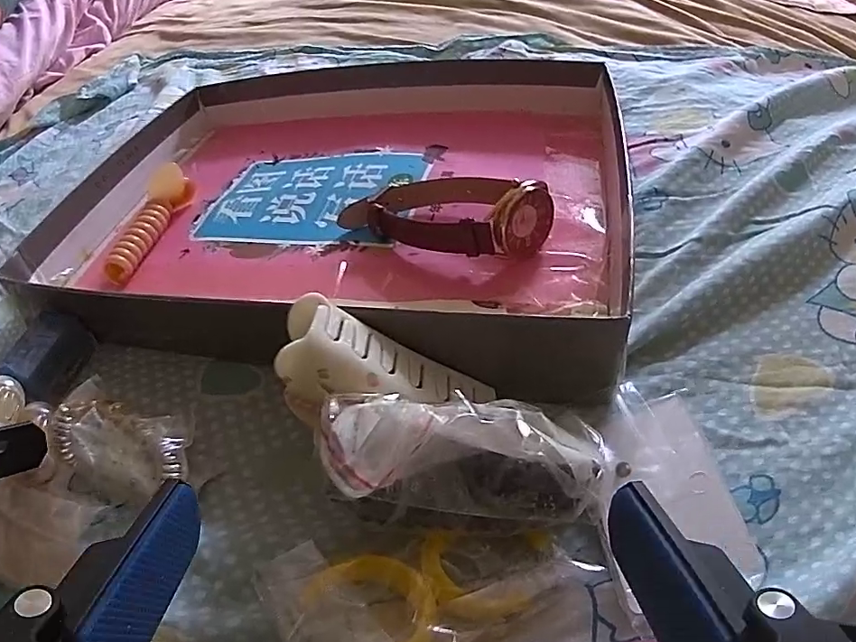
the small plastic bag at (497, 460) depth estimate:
13.6 cm.
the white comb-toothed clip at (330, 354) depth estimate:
15.4 cm.
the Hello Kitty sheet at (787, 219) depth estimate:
21.2 cm.
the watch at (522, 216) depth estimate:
22.2 cm.
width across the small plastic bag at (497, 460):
3.0 cm.
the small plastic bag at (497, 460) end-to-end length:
7.6 cm.
